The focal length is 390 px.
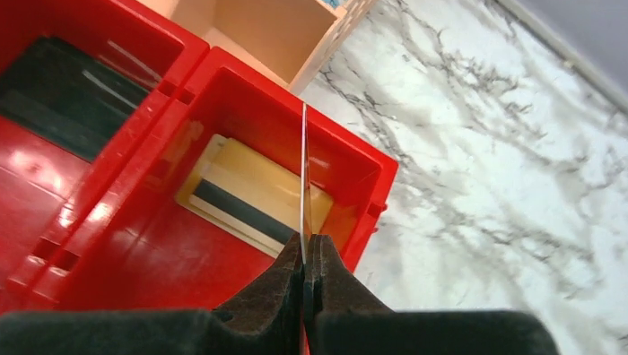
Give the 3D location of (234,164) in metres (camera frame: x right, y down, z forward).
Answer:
(-0.052, -0.008, 0.261)

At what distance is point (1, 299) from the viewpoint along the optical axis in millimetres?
152

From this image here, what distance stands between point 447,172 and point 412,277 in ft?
0.316

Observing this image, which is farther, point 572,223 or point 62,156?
point 572,223

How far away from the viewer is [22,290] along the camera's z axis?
15.0cm

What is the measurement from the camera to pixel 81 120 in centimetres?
24.3

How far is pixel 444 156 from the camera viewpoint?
32.9 cm

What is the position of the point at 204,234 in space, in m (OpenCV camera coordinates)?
(-0.069, 0.036, 0.247)

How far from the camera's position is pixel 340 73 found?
1.054 ft

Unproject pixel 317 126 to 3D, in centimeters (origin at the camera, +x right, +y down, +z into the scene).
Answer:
(0.2, -2.7, 21.0)

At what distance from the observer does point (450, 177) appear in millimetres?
325

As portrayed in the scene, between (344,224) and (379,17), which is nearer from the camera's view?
(344,224)

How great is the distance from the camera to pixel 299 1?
8.97 inches

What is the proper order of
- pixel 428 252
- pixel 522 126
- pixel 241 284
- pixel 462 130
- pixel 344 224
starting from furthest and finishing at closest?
pixel 522 126 → pixel 462 130 → pixel 428 252 → pixel 241 284 → pixel 344 224

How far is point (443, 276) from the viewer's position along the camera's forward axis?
29.5 centimetres

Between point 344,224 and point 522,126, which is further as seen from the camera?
point 522,126

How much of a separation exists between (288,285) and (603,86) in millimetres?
488

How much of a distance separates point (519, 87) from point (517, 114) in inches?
1.29

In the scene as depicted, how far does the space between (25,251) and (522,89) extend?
426mm

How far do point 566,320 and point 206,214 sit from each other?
1.014ft

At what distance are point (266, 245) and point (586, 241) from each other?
30.3 cm

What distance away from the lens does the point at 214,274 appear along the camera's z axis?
9.54 inches

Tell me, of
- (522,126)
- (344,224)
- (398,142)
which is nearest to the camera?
(344,224)
